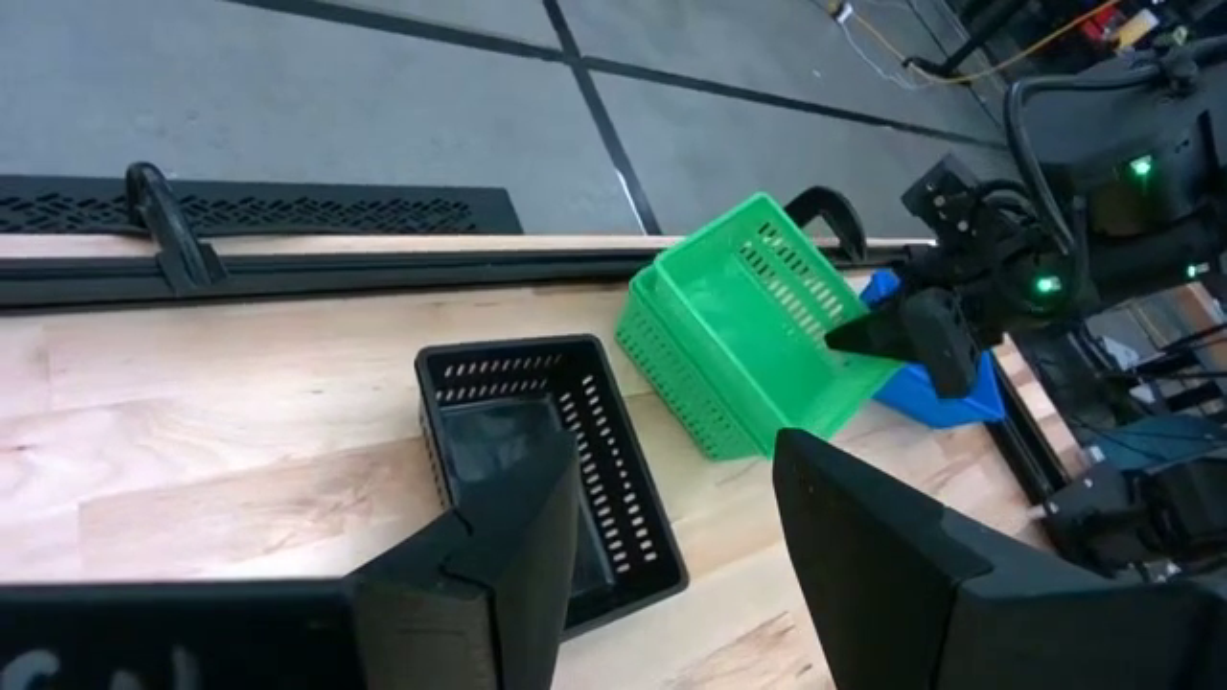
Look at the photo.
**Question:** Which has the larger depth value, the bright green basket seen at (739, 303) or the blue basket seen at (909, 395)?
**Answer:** blue basket

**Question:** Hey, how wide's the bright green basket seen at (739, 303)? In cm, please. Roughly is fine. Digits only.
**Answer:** 16

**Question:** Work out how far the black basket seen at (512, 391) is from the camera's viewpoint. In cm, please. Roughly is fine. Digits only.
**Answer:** 39

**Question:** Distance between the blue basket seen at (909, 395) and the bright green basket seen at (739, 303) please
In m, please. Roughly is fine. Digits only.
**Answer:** 0.21

